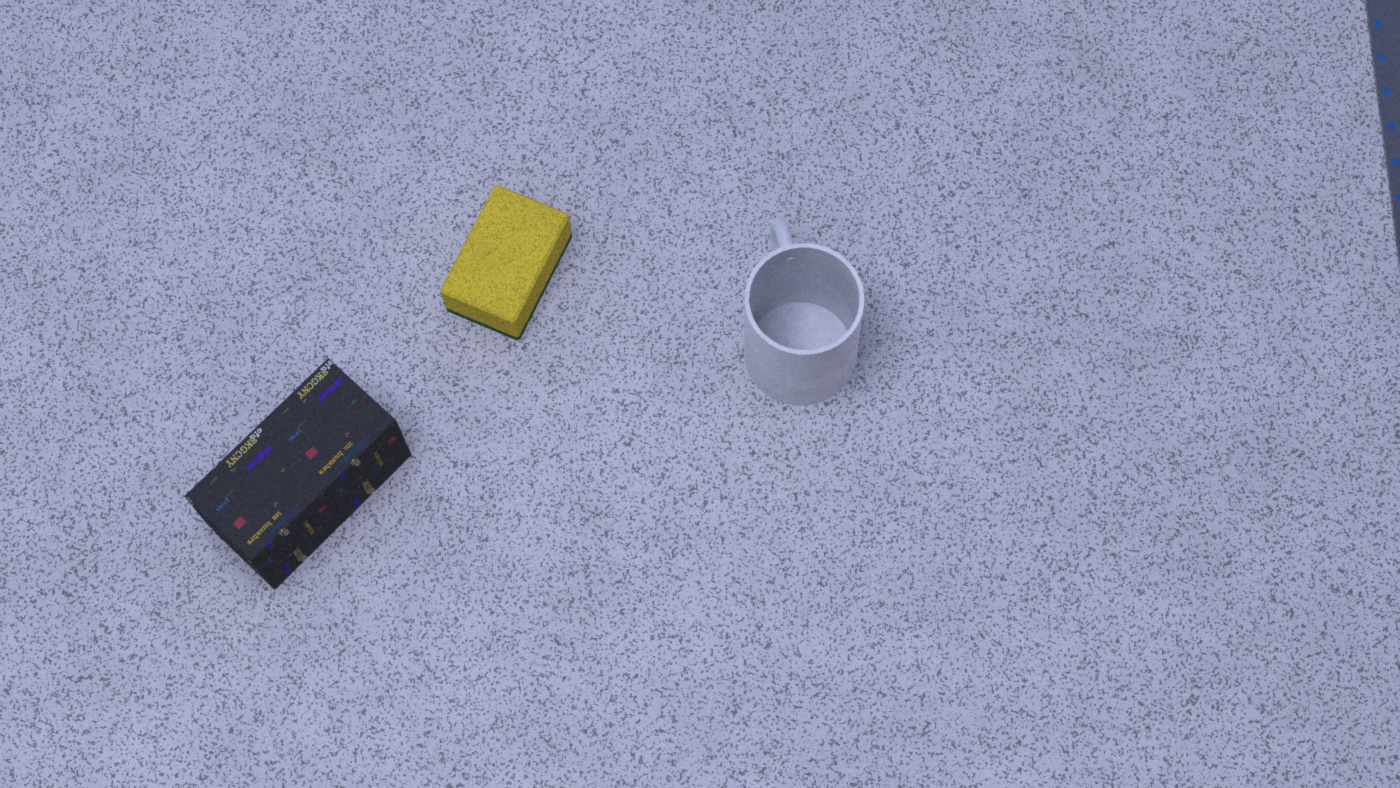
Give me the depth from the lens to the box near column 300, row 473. 4.7ft
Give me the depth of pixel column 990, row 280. 5.1ft
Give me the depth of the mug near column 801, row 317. 5.1ft
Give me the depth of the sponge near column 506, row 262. 5.0ft
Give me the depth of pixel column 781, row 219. 4.9ft
